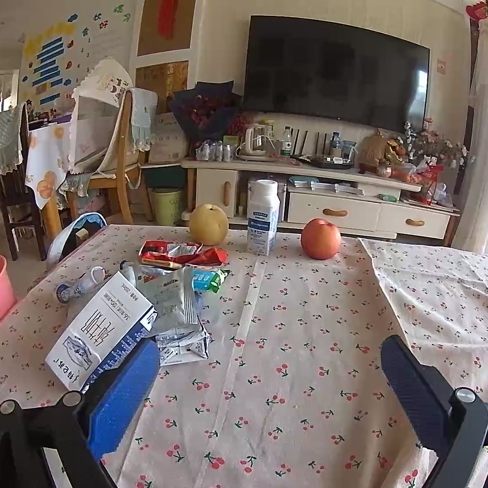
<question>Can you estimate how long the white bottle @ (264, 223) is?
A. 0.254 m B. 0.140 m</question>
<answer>B</answer>
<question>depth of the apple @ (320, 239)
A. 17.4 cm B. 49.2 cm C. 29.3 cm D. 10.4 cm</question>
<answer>B</answer>
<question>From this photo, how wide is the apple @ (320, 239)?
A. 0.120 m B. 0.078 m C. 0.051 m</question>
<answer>B</answer>
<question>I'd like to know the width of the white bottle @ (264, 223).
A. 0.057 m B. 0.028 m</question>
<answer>A</answer>
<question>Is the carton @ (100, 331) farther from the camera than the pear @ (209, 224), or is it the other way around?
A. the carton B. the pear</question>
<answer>B</answer>
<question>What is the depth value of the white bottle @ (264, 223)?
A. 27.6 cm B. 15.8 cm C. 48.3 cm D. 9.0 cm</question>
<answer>C</answer>
